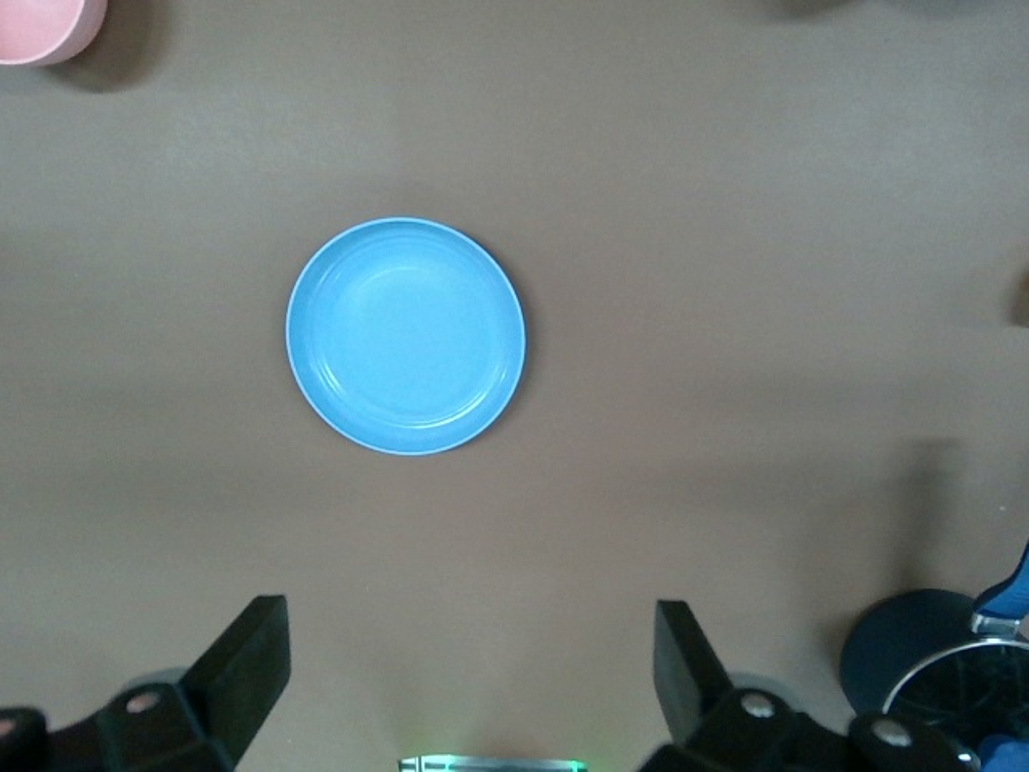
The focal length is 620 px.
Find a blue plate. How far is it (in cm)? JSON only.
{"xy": [405, 325], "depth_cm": 53.5}
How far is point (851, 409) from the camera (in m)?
0.55
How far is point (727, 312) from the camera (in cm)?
52.9
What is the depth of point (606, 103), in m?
0.49
